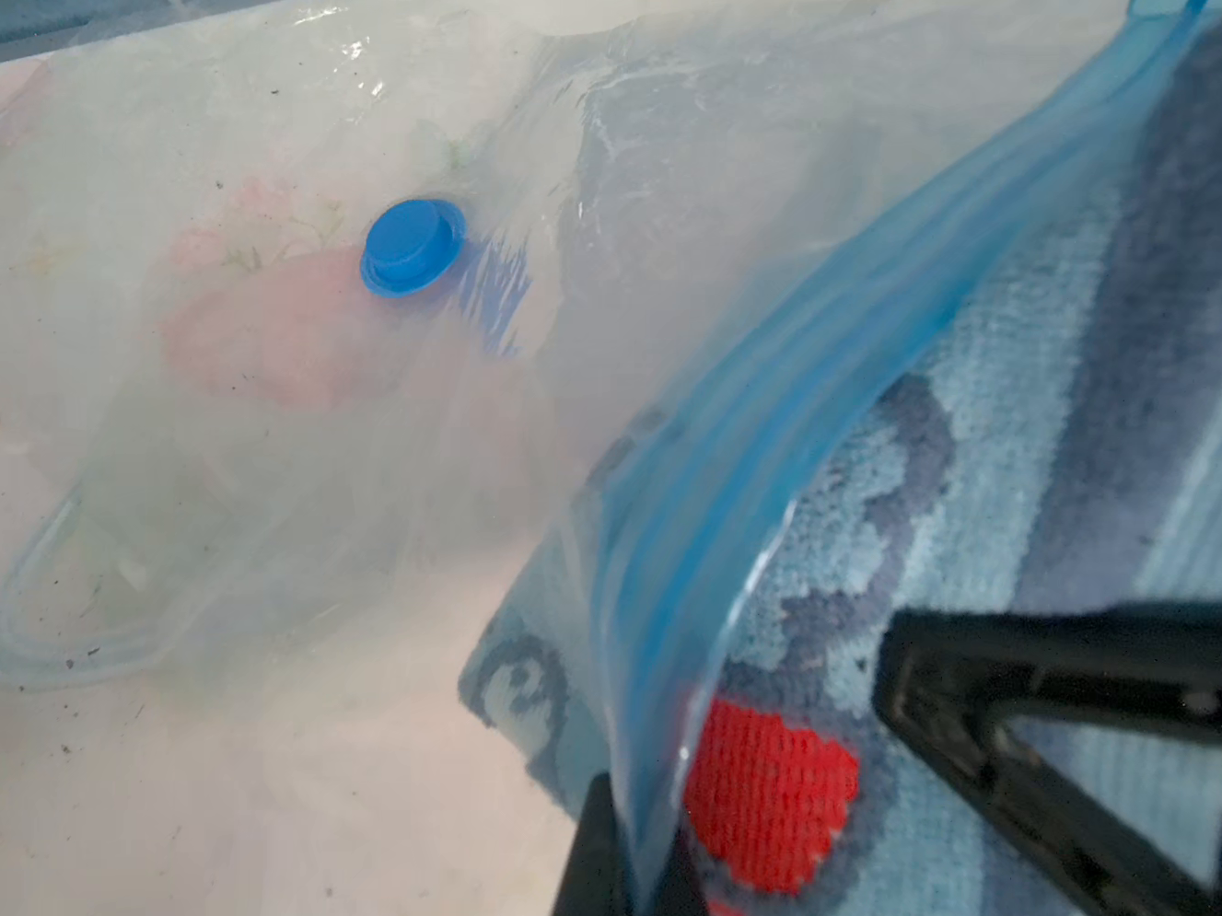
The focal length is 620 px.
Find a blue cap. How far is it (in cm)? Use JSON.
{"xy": [410, 246], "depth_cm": 27.9}
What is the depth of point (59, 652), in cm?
24.2
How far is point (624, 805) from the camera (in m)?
0.080
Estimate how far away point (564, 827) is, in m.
0.231
